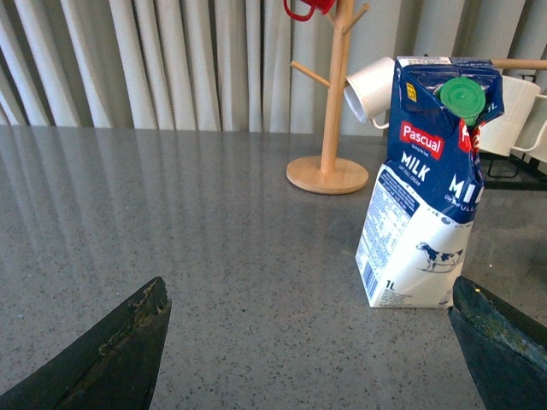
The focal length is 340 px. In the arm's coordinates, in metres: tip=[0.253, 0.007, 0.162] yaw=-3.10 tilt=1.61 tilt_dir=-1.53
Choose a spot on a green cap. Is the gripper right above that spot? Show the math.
Green cap: pixel (462, 96)
Spot straight below the gripper: below the image
Error right in the image ≈ 0.113 m
Error up in the image ≈ 0.147 m
Image right, in the arm's axes = (cos(yaw), sin(yaw)) = (cos(-3.10), sin(-3.10)) = (-0.999, -0.042)
Image up, in the arm's axes = (-sin(yaw), cos(yaw)) = (0.042, -0.999)
Move = error right * image right + error up * image up = 0.113 * (-0.999, -0.042) + 0.147 * (0.042, -0.999) = (-0.107, -0.152) m
New position = tip + move = (0.253, 0.007) + (-0.107, -0.152) = (0.146, -0.145) m
Length of the move = sqrt((-0.107)^2 + (-0.152)^2) = 0.186 m
Lined up (within 0.02 m)? 0.186 >= 0.02, so no
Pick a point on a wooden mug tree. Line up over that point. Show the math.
Wooden mug tree: pixel (329, 174)
Spot straight below the gripper: below the image
Error right in the image ≈ 0.084 m
Error up in the image ≈ 0.410 m
Image right, in the arm's axes = (cos(yaw), sin(yaw)) = (cos(-3.10), sin(-3.10)) = (-0.999, -0.042)
Image up, in the arm's axes = (-sin(yaw), cos(yaw)) = (0.042, -0.999)
Move = error right * image right + error up * image up = 0.084 * (-0.999, -0.042) + 0.410 * (0.042, -0.999) = (-0.067, -0.413) m
New position = tip + move = (0.253, 0.007) + (-0.067, -0.413) = (0.186, -0.406) m
Length of the move = sqrt((-0.067)^2 + (-0.413)^2) = 0.418 m
Lined up to begin with (within 0.02 m)? 0.418 >= 0.02, so no
